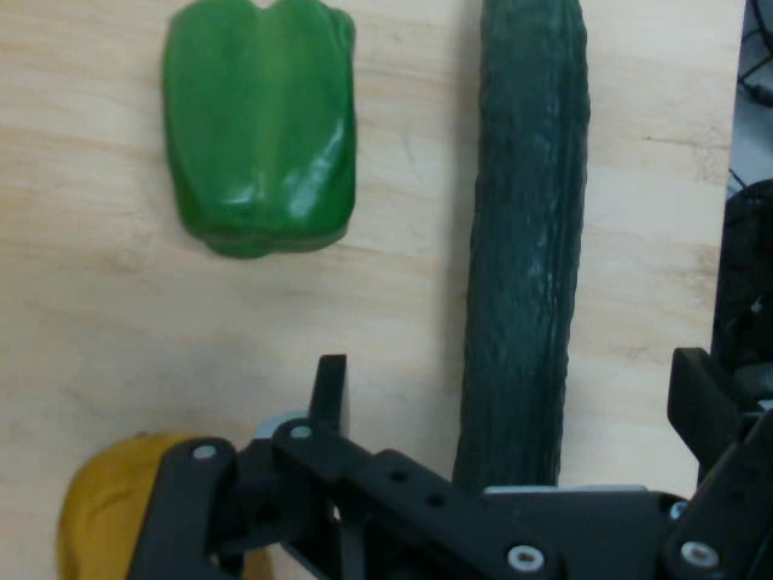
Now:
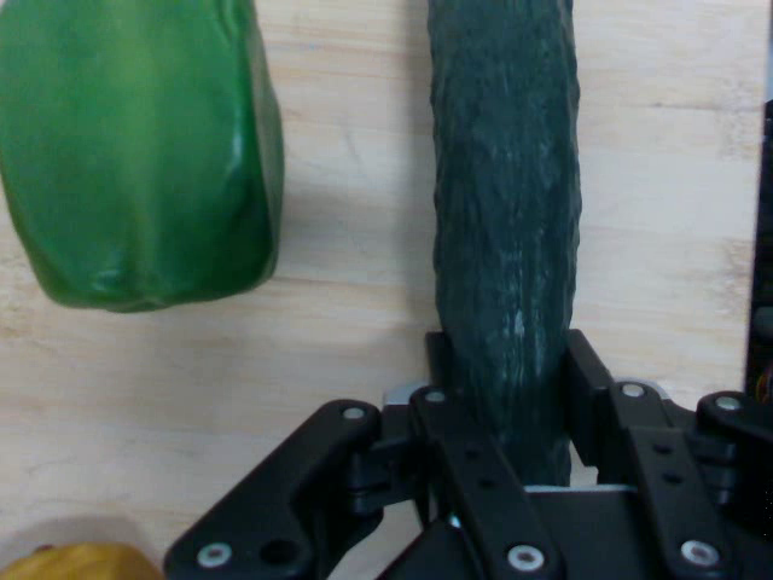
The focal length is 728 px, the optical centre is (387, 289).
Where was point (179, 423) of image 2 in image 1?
[255, 354]
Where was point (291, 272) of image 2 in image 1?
[355, 242]
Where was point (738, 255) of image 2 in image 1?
[708, 258]
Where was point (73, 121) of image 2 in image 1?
[224, 95]
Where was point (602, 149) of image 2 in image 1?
[604, 168]
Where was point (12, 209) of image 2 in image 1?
[171, 156]
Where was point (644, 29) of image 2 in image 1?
[640, 82]
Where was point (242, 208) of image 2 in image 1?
[339, 170]
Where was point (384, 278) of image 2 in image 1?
[427, 253]
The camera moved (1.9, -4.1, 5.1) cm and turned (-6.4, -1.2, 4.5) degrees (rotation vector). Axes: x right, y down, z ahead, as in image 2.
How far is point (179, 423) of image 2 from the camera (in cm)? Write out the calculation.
In image 1: (255, 354)
Lens distortion: small
Without the rotation = (255, 354) rotated by (6.4, 1.2, -4.5) degrees = (274, 282)
Shift in y = 282 - 423 = -141 px
Pixels from centre = 282 - 289 = -7 px
Depth = (focal length · move down - pixels from centre · move ahead) / shift = (728 · (-4.1) - (-7) · 5.1) / (-141) = (-2984.8 - (-35.7)) / (-141) = -2949.1 / (-141) = 20.9 cm
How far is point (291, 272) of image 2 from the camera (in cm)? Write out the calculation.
In image 1: (355, 242)
Lens distortion: small
Without the rotation = (355, 242) rotated by (6.4, 1.2, -4.5) degrees = (363, 162)
Shift in y = 162 - 272 = -110 px
Pixels from centre = 162 - 289 = -127 px
Depth = (focal length · move down - pixels from centre · move ahead) / shift = (728 · (-4.1) - (-127) · 5.1) / (-110) = (-2984.8 - (-647.7)) / (-110) = -2337.1 / (-110) = 21.2 cm
